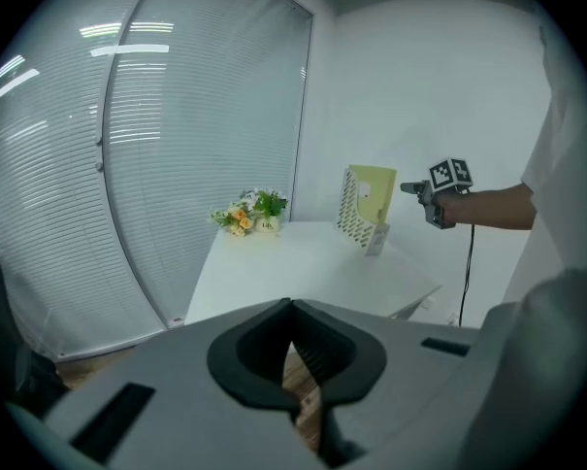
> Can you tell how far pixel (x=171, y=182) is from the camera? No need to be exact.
54 centimetres
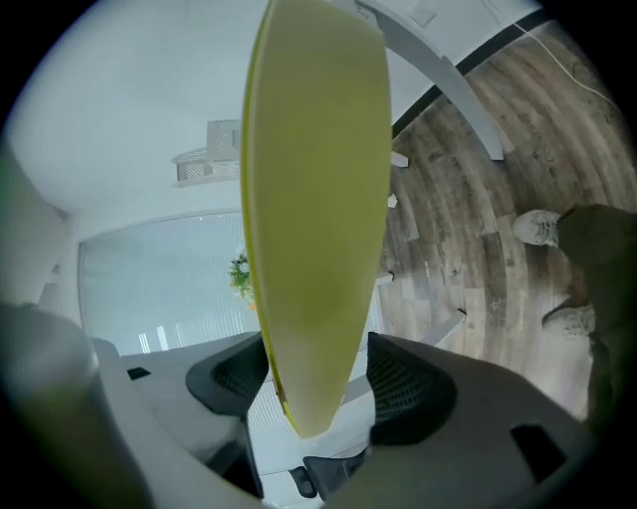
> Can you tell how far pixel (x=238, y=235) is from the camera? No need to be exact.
85 centimetres
